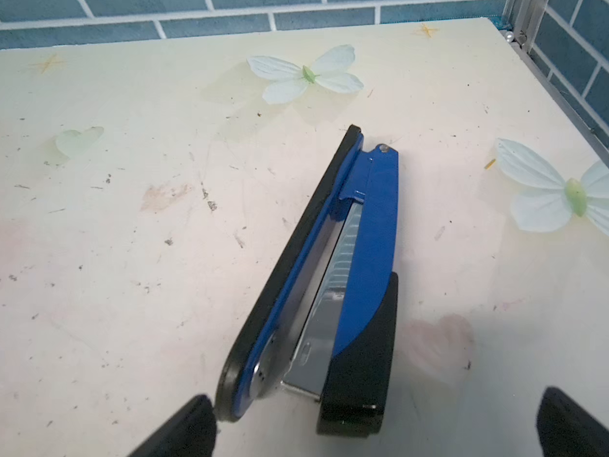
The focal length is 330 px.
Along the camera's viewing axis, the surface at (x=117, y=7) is 388 millimetres out.
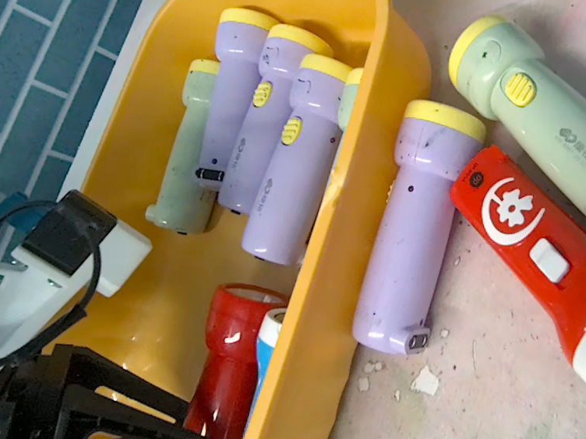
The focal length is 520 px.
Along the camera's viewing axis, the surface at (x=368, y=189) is 272 millimetres out.
